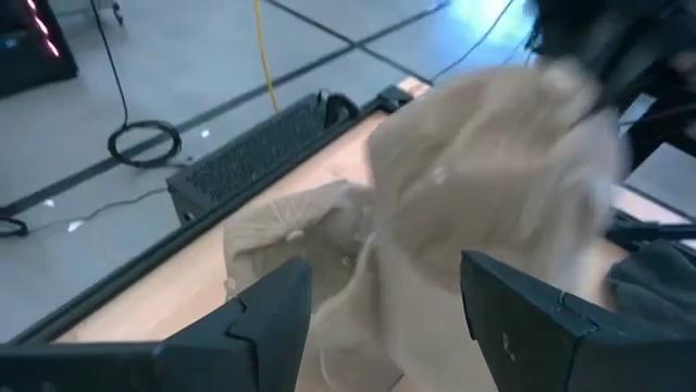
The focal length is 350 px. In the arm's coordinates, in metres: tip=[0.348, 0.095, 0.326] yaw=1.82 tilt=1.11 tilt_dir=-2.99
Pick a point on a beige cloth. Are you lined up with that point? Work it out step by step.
Beige cloth: pixel (486, 141)
Going straight down, the gripper lands: below the picture
Error right in the picture ≈ 0.055 m
Error up in the picture ≈ 0.076 m
Picture right, in the arm's axes = (cos(yaw), sin(yaw)) = (cos(1.82), sin(1.82)) = (-0.247, 0.969)
Picture up, in the arm's axes = (-sin(yaw), cos(yaw)) = (-0.969, -0.247)
Move = error right × picture right + error up × picture up = 0.055 × (-0.247, 0.969) + 0.076 × (-0.969, -0.247) = (-0.087, 0.035) m
Goal = tip + move = (0.348, 0.095) + (-0.087, 0.035) = (0.261, 0.130) m
Distance to move = √((-0.087)² + 0.035²) = 0.094 m
Lined up (within 0.02 m)? 0.094 ≥ 0.02, so no
